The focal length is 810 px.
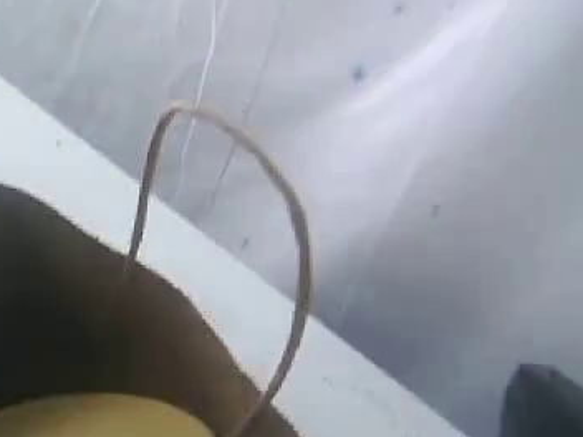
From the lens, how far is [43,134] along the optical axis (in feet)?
2.296

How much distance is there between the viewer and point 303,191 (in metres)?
0.732

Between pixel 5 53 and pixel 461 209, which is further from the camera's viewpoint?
pixel 5 53

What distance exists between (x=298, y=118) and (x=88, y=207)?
0.647 ft

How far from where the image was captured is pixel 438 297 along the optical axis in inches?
27.56

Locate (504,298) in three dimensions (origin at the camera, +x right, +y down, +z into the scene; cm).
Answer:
(16.7, 6.3, 66.9)

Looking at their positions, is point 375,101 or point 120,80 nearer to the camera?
point 375,101

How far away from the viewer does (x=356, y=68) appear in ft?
2.156

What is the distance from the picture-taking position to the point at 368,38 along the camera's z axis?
64.0cm

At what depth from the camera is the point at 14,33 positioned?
865 millimetres

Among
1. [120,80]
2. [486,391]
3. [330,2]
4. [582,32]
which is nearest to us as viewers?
[486,391]

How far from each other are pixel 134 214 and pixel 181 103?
0.141 m

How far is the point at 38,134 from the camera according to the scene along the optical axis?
69.8 centimetres

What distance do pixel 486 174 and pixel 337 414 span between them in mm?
210

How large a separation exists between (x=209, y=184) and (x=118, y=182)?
0.423ft

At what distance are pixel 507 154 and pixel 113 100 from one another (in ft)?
1.350

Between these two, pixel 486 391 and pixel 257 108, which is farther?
pixel 257 108

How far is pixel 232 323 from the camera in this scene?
0.642m

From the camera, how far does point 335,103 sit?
0.685 meters

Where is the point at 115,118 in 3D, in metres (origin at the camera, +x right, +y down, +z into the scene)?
(-0.184, -0.105, 0.838)

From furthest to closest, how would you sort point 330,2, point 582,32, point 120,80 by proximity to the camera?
point 120,80, point 330,2, point 582,32

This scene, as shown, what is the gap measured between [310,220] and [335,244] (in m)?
0.031

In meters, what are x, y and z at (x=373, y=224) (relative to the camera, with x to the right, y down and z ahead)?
(0.069, 0.005, 0.700)
